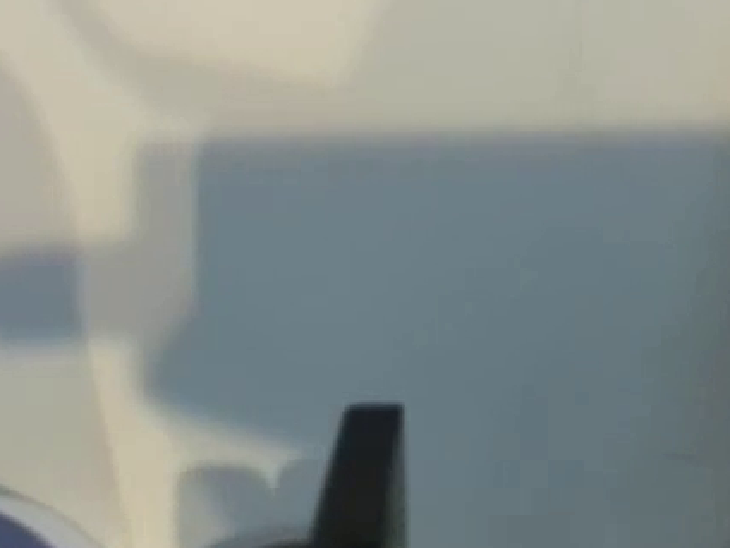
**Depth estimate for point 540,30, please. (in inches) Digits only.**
7.3

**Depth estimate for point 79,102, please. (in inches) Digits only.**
8.3

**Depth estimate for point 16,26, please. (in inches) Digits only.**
8.4

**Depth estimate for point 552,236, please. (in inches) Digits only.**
7.2

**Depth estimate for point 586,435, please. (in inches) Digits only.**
7.1

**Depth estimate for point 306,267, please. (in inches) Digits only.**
7.7

